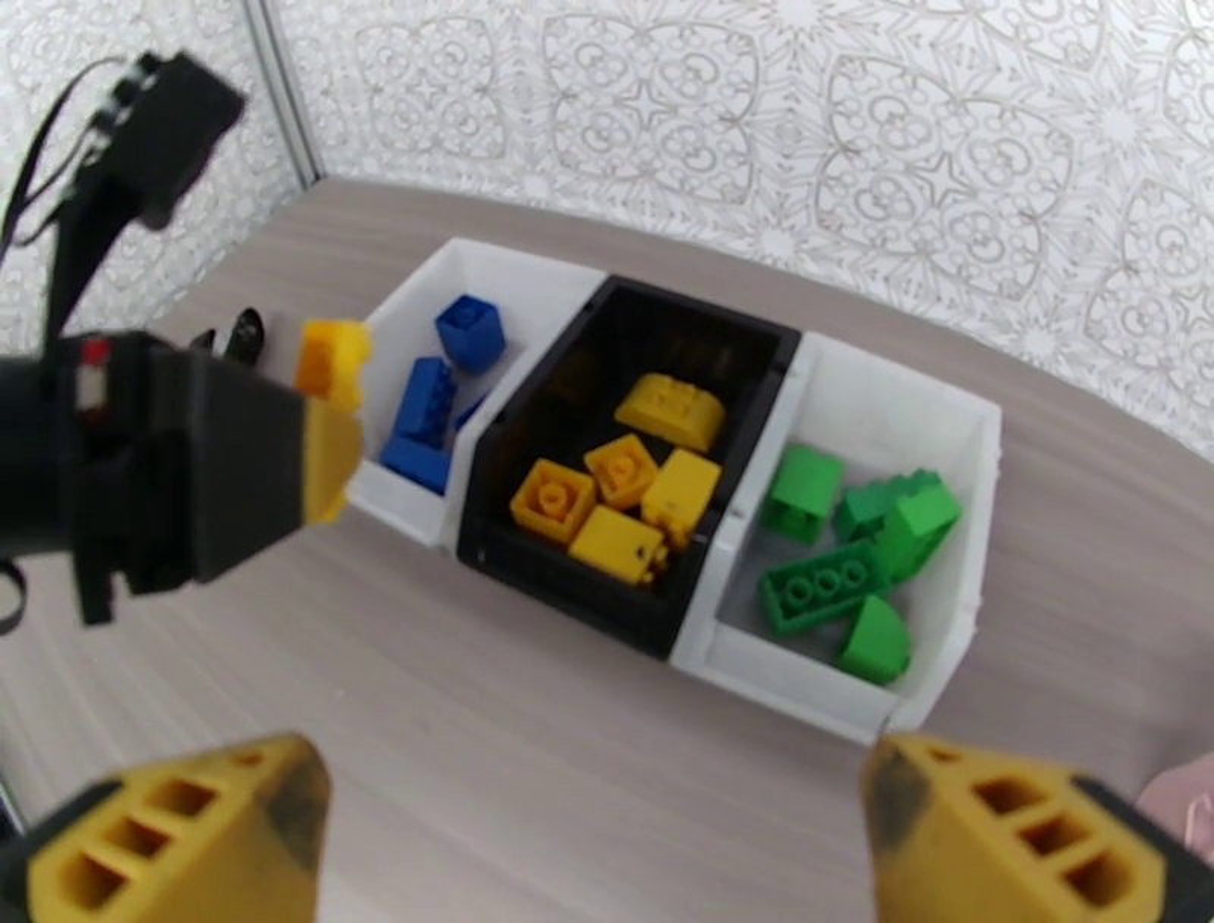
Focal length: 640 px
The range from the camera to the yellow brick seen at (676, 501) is 32.5 centimeters.
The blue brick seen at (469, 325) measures 4.0 centimeters across.
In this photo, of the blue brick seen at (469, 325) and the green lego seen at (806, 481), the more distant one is the blue brick.
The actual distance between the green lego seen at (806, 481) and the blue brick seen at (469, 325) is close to 23.8 centimeters.
